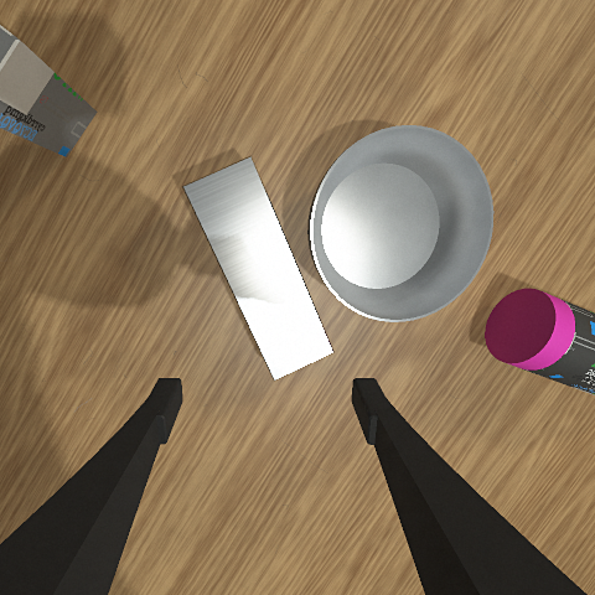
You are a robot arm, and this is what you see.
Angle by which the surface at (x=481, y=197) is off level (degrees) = 83
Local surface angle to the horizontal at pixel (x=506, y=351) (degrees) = 90
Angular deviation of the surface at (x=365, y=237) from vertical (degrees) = 90
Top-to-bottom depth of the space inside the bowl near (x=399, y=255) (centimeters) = 3.0
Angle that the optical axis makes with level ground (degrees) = 74
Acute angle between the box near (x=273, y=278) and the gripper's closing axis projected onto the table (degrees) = 66
